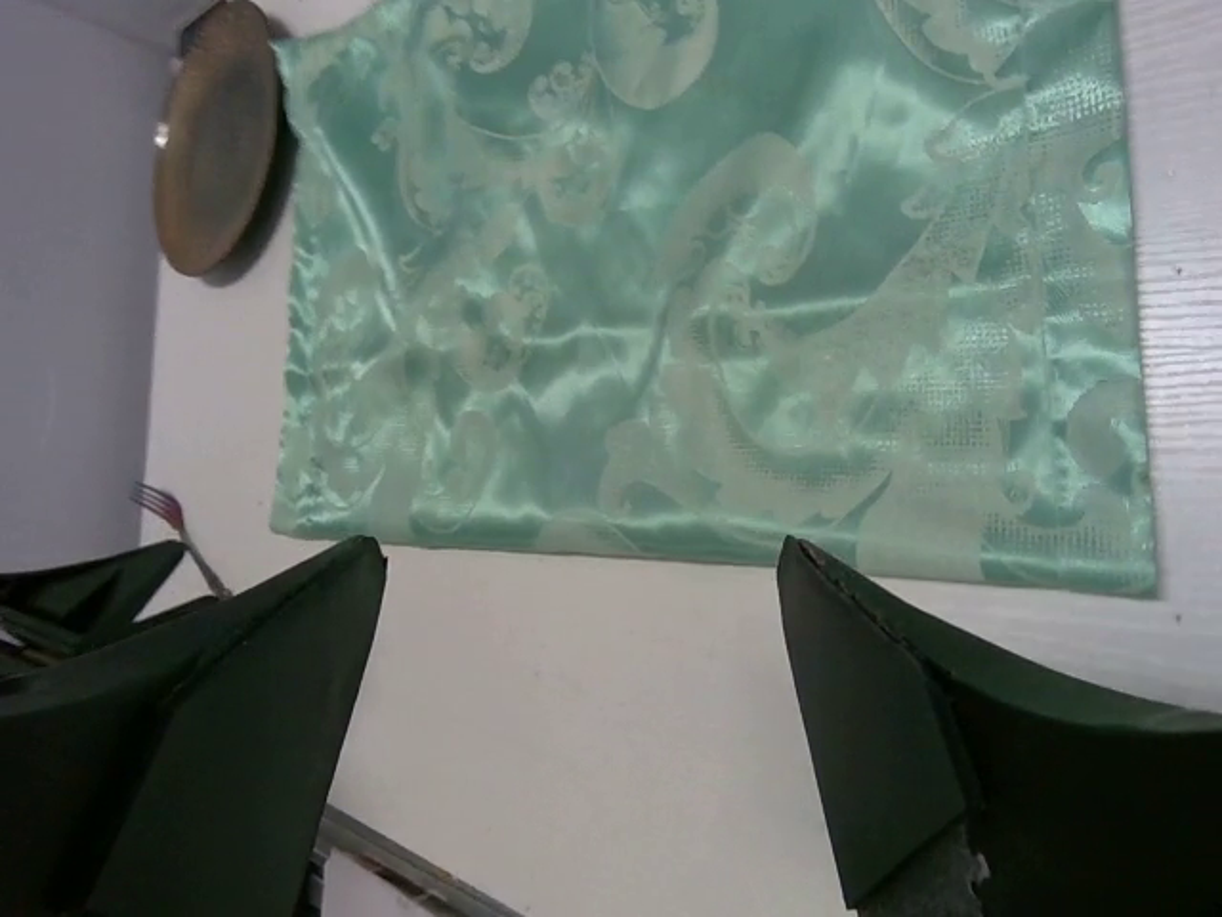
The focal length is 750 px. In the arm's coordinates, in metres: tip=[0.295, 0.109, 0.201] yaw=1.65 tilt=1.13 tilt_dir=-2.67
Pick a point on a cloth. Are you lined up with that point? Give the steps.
Cloth: pixel (669, 277)
Where the gripper would land, going straight down: (896, 551)
Gap right in the picture ≈ -0.105 m
Gap up in the picture ≈ 0.133 m
Picture right, in the arm's axes = (cos(yaw), sin(yaw)) = (cos(1.65), sin(1.65)) = (-0.079, 0.997)
Picture up, in the arm's axes = (-sin(yaw), cos(yaw)) = (-0.997, -0.079)
Move = gap right · picture right + gap up · picture up = -0.105 · (-0.079, 0.997) + 0.133 · (-0.997, -0.079) = (-0.124, -0.115) m
New position = tip + move = (0.295, 0.109) + (-0.124, -0.115) = (0.171, -0.006) m
Distance to move = √((-0.124)² + (-0.115)²) = 0.169 m
Lined up (within 0.02 m)? 0.169 ≥ 0.02, so no
